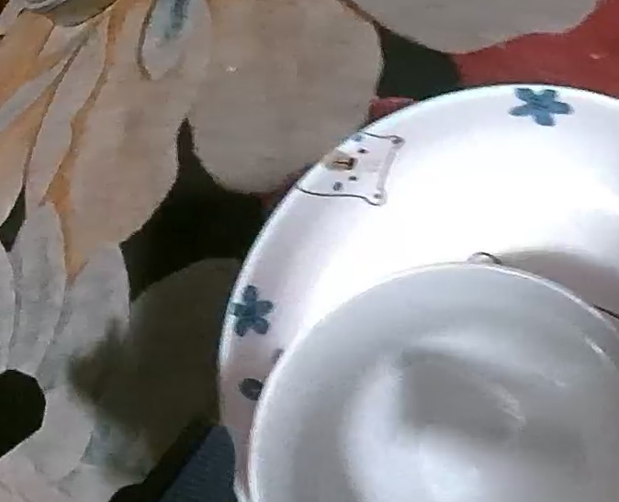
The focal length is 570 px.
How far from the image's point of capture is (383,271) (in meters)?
0.198

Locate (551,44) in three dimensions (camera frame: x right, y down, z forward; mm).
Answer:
(101, -93, 219)

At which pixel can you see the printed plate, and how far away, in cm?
(563,188), 17.0 cm

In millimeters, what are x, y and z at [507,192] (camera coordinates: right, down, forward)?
(65, -20, 179)

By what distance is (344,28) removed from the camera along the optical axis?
0.267 m

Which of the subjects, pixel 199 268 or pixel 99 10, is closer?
pixel 199 268

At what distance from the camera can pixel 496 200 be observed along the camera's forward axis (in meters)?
0.181

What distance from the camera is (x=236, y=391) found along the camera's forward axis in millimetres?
188

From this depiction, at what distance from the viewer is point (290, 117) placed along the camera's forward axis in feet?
0.875

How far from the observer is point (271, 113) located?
0.893ft

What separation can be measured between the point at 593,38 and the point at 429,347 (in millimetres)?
161

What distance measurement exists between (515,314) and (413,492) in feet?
0.211

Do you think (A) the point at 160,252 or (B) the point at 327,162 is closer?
(B) the point at 327,162

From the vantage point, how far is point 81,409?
28.7cm

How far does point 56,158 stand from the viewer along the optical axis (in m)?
0.344

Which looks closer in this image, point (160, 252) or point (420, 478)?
point (420, 478)

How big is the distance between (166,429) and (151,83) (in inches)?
7.60

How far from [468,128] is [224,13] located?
19.6cm
